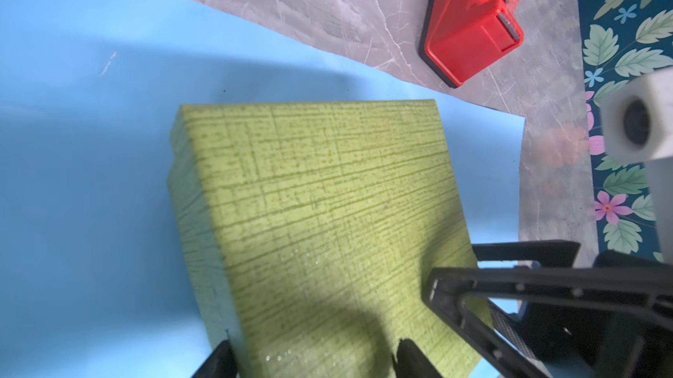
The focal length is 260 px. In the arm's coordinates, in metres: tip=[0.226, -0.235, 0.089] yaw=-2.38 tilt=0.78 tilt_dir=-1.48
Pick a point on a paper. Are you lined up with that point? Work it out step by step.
Paper: at (61, 172)
Going straight down, the gripper lands at: (317, 356)
Error right in the picture ≈ -0.089 m
Error up in the picture ≈ 0.069 m
Picture right, in the arm's axes = (cos(yaw), sin(yaw)) = (cos(-2.38), sin(-2.38)) = (-0.724, -0.690)
Picture up, in the arm's axes = (-sin(yaw), cos(yaw)) = (0.690, -0.724)
Move = error right · picture right + error up · picture up = -0.089 · (-0.724, -0.690) + 0.069 · (0.690, -0.724) = (0.112, 0.011) m
Goal = tip + move = (0.226, -0.235) + (0.112, 0.011) = (0.338, -0.224) m
Distance to move = √(0.112² + 0.011²) = 0.113 m
Lined up (within 0.02 m)? 0.113 ≥ 0.02, so no
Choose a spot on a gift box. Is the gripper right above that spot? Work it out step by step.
Gift box: at (316, 212)
Going straight down, the gripper lands at: (317, 356)
Error right in the picture ≈ -0.005 m
Error up in the picture ≈ 0.048 m
Picture right, in the arm's axes = (cos(yaw), sin(yaw)) = (cos(-2.38), sin(-2.38)) = (-0.724, -0.690)
Picture up, in the arm's axes = (-sin(yaw), cos(yaw)) = (0.690, -0.724)
Move = error right · picture right + error up · picture up = -0.005 · (-0.724, -0.690) + 0.048 · (0.690, -0.724) = (0.037, -0.031) m
Goal = tip + move = (0.226, -0.235) + (0.037, -0.031) = (0.263, -0.266) m
Distance to move = √(0.037² + (-0.031)²) = 0.048 m
Lined up (within 0.02 m)? 0.048 ≥ 0.02, so no
